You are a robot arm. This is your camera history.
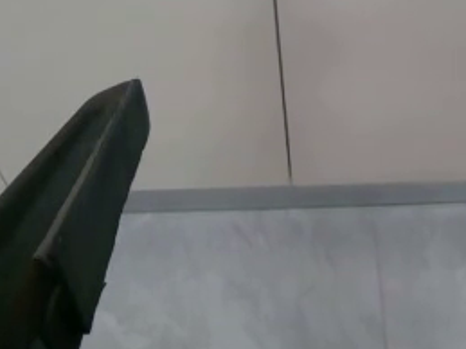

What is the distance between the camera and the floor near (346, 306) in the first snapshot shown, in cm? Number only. 84.3
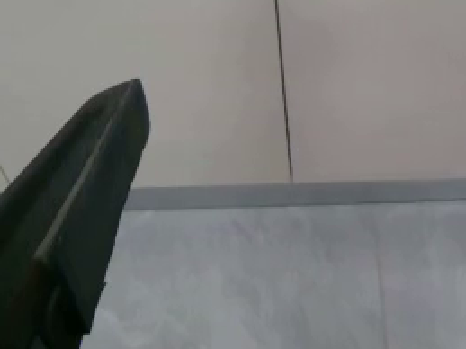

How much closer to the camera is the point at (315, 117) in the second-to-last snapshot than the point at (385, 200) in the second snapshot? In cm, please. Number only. 20.2
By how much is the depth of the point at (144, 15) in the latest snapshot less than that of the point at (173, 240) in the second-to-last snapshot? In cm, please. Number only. 32.2
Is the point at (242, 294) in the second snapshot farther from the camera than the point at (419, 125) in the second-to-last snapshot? yes
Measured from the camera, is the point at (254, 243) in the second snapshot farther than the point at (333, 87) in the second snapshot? yes
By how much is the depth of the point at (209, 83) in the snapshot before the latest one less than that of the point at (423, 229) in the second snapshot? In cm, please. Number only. 19.7
